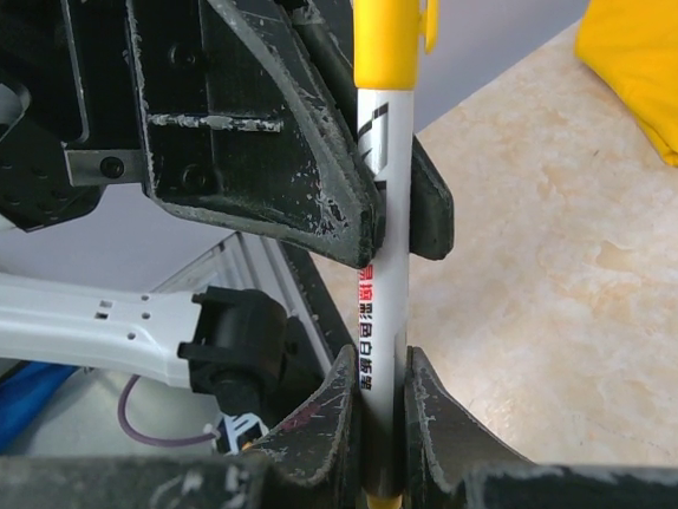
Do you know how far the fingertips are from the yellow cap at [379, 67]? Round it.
0.08 meters
